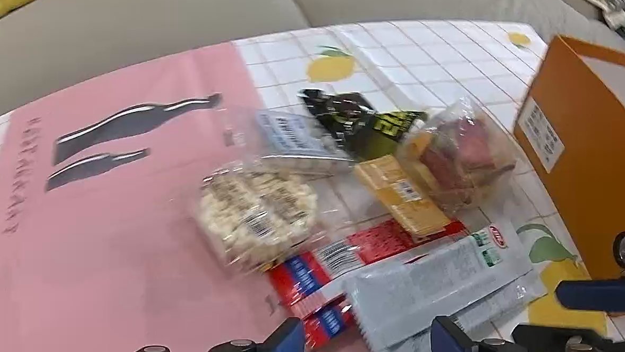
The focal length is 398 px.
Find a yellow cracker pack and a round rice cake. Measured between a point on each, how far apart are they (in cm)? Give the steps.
Yellow cracker pack: at (400, 196), depth ~ 26.1 cm
Round rice cake: at (256, 206), depth ~ 24.0 cm
Offset in the image plane ~ 9.1 cm
Depth offset = 26.1 - 24.0 = 2.1 cm
Distance = sqrt(offset in the image plane**2 + depth offset**2) = sqrt(9.1**2 + 2.1**2) = 9.3 cm
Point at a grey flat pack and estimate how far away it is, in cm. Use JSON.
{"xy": [440, 286], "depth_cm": 22.7}
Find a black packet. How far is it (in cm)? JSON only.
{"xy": [360, 121], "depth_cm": 30.0}
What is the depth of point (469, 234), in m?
0.28
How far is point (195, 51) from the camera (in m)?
0.39
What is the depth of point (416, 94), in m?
0.38
